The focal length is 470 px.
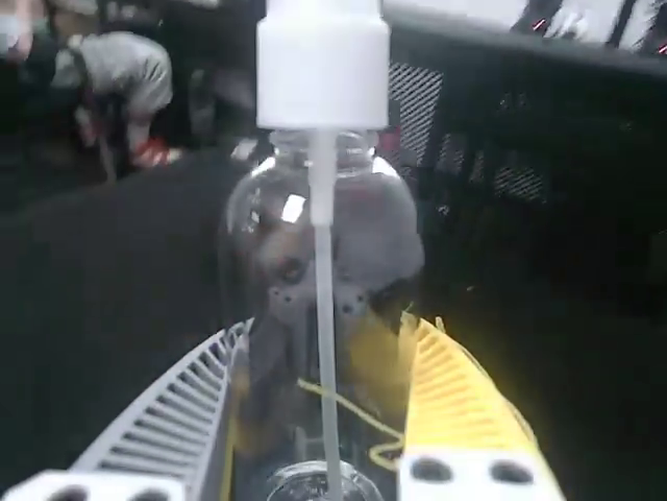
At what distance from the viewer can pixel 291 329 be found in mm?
94

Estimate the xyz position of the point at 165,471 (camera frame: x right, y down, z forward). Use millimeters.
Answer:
(-26, 37, 78)

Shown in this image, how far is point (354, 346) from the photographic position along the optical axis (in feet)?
0.312

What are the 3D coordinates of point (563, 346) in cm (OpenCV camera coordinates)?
(18.3, 7.7, 36.0)

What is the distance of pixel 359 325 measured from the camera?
95 millimetres

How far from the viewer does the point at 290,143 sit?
0.091 meters

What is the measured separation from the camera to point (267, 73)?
0.285 ft

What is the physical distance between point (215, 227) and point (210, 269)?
66 mm

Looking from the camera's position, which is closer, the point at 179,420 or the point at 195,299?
the point at 179,420

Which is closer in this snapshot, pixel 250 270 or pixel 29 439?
pixel 250 270

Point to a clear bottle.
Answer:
(318,261)

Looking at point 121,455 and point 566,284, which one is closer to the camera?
point 121,455

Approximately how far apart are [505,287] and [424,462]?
368mm

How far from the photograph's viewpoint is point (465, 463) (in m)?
0.075

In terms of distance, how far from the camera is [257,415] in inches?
3.92

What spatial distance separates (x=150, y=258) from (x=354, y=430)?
32.8cm

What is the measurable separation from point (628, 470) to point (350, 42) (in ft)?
1.017

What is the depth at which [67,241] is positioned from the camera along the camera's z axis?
0.393 meters
